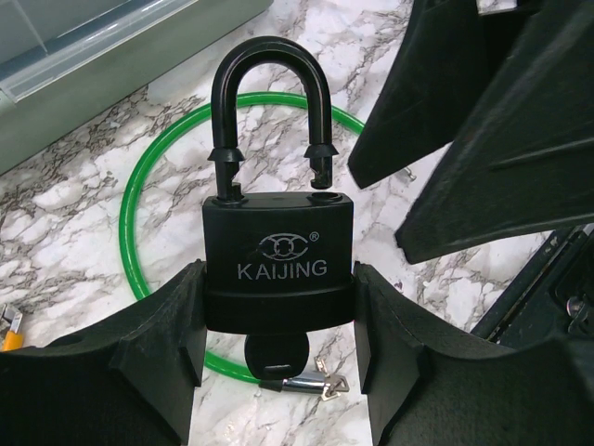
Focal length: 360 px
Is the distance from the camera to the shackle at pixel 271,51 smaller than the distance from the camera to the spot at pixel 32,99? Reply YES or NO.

YES.

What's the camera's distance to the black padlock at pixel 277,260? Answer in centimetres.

12.3

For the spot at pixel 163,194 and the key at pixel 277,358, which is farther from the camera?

spot at pixel 163,194

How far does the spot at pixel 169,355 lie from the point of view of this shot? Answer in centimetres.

9.1

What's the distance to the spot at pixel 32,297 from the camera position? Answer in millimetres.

301

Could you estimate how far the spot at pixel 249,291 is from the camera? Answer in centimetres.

12.6

